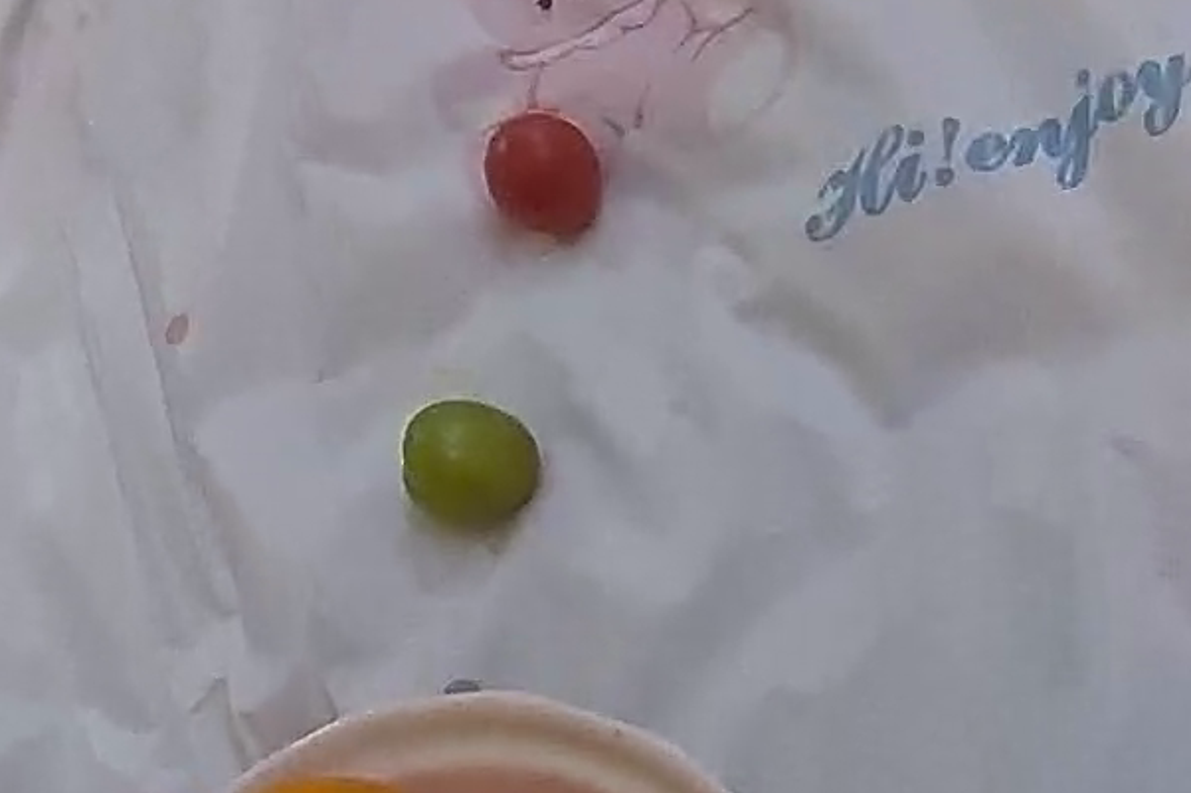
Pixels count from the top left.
(1) Should the red fruit at (545,173) go down or up in the frame in order to reach the green fruit at (469,459)?
Options: down | up
Solution: down
(2) Does the red fruit at (545,173) have a width above 5.4 centimeters?
Options: No | Yes
Solution: No
